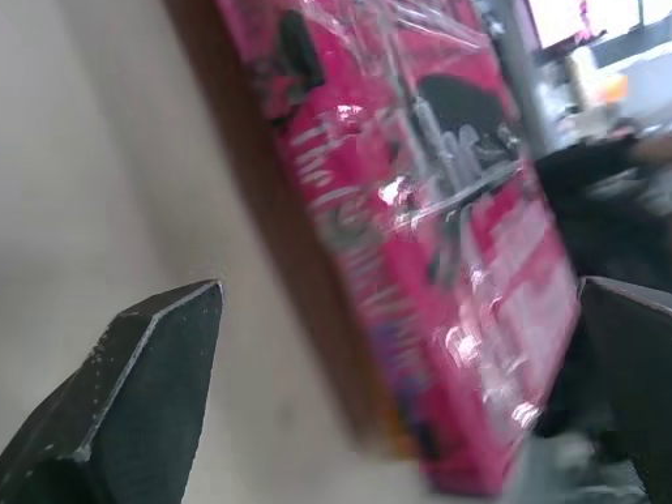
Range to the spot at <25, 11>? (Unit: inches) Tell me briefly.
That's 5.2 inches.
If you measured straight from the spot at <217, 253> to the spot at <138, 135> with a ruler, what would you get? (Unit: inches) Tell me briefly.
roughly 1.6 inches
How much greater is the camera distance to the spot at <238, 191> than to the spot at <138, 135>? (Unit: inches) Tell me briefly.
That's about 1.1 inches.
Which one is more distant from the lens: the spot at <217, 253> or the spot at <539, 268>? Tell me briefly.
The spot at <539, 268> is more distant.
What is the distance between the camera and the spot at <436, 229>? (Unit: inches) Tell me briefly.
That's 7.3 inches.
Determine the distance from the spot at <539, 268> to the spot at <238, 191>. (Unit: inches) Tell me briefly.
approx 6.3 inches
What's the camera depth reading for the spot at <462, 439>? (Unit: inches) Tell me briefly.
It's about 6.7 inches away.
